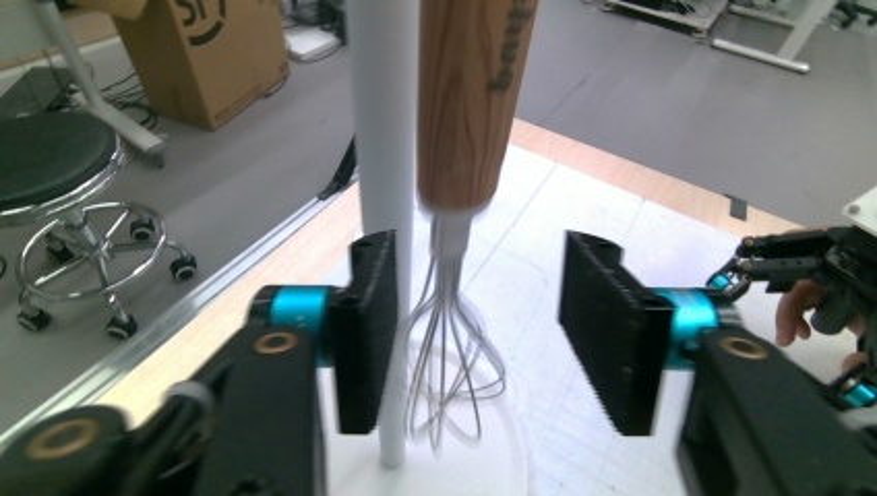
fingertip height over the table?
The tips are 11.4in up.

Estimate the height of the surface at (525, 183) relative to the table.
It's 0.0in up.

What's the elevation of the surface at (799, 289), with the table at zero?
It's 3.9in up.

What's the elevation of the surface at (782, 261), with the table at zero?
Its height is 5.1in.

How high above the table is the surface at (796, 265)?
It's 5.2in up.

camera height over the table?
The camera is at 14.9in.

